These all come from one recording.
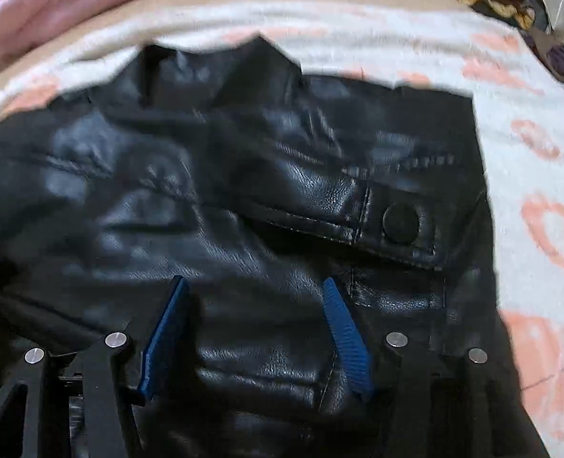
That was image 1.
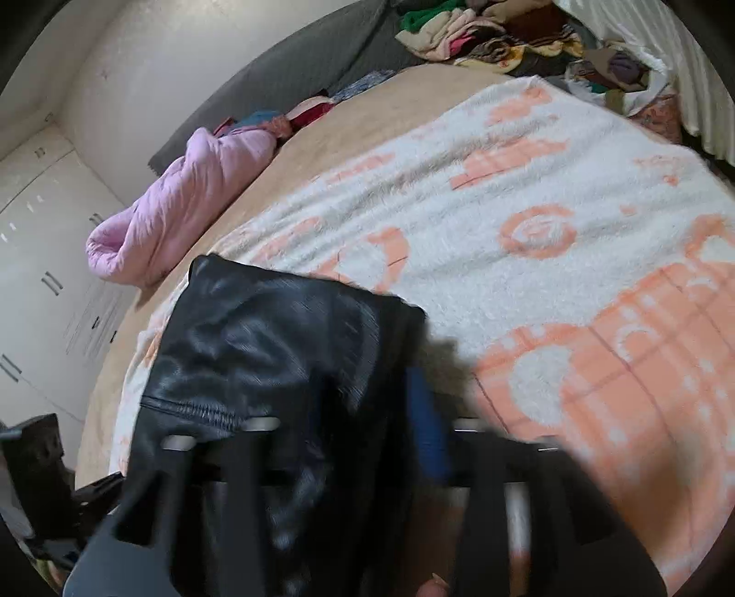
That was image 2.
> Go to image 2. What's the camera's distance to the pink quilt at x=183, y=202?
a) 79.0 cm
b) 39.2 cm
a)
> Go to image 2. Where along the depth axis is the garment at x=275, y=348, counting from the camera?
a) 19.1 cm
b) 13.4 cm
b)
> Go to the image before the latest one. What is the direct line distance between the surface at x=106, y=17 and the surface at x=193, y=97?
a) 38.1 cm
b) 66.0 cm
b)
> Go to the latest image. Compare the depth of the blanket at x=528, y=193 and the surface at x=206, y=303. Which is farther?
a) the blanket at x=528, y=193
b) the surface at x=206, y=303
a)
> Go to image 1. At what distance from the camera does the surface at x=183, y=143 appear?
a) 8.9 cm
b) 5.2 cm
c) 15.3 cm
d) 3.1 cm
c)
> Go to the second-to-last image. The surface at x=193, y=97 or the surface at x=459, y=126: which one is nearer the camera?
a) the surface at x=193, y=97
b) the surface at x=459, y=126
b)
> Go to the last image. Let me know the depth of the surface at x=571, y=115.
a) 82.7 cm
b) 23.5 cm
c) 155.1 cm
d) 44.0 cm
b)
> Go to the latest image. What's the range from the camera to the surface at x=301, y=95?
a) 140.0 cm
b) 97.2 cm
a)
